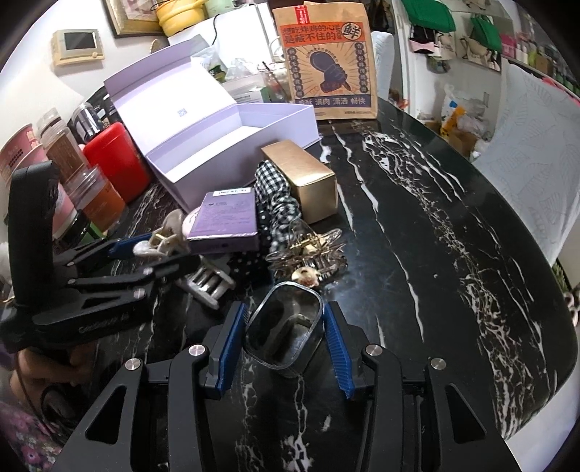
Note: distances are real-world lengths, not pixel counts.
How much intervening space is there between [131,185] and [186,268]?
313 millimetres

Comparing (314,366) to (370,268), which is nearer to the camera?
(314,366)

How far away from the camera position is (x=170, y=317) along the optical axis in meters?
0.17

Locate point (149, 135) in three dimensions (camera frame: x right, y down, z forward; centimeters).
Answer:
(-26.5, -21.7, 33.5)

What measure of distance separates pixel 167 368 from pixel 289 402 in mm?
84

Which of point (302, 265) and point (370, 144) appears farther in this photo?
point (370, 144)

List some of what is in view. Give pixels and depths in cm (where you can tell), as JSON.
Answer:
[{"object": "gold wire clip", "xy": [308, 251]}, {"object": "dark see-through container", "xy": [286, 327]}, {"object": "gold box", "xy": [308, 178], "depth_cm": 17.4}, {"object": "checked scrunchie", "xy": [276, 196], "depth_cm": 17.6}]

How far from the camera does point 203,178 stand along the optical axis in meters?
0.23

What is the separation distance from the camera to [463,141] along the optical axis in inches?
44.95

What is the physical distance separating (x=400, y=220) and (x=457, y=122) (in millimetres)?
1971

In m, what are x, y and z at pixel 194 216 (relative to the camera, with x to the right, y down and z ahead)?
(-0.096, -0.033, 0.220)

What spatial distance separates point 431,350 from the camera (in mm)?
112

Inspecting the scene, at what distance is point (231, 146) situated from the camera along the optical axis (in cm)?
23.1

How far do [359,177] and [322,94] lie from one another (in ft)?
0.69

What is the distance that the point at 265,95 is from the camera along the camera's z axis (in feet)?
1.41

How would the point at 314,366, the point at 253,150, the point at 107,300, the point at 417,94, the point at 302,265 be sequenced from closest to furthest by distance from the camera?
1. the point at 107,300
2. the point at 314,366
3. the point at 302,265
4. the point at 253,150
5. the point at 417,94

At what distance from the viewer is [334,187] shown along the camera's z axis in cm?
18.5

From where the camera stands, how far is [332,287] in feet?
0.53
